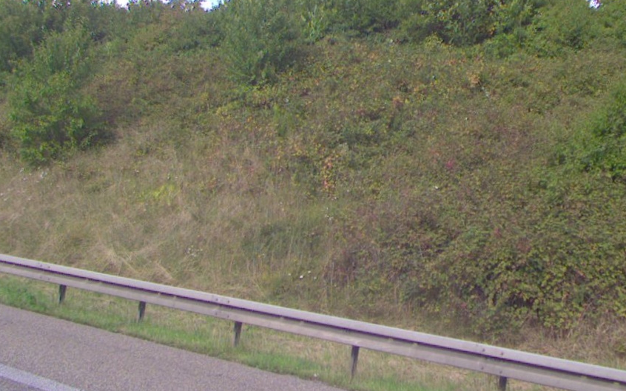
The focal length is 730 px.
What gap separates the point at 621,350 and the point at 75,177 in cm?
1728

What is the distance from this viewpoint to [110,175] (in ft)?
76.3

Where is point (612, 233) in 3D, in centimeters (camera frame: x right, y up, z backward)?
(493, -59, -1175)

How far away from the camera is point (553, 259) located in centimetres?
1167

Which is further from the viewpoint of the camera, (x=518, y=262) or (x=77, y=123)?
(x=77, y=123)

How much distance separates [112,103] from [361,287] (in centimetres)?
1822

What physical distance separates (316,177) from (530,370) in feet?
39.6

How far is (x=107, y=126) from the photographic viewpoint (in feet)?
88.4

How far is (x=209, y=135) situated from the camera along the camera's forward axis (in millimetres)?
25346

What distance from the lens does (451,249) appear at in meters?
12.6

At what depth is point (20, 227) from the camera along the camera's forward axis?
20.4 meters

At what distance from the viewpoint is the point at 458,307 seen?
12575 mm

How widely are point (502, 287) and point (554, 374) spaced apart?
14.5 feet

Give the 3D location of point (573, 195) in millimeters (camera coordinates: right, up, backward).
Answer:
(4623, 3, -12795)

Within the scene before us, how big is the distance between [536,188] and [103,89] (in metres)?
20.6

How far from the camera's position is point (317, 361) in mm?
11602

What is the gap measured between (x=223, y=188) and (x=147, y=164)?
14.1 ft

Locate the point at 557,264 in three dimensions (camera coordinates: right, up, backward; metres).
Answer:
(3.94, -1.07, -11.52)

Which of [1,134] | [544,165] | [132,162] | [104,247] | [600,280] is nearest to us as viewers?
[600,280]

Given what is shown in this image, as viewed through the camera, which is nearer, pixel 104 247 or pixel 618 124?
pixel 618 124

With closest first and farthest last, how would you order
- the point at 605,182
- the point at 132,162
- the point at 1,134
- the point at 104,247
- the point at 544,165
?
the point at 605,182 → the point at 544,165 → the point at 104,247 → the point at 132,162 → the point at 1,134

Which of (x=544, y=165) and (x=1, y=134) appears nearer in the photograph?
(x=544, y=165)

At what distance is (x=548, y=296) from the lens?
11.7 meters
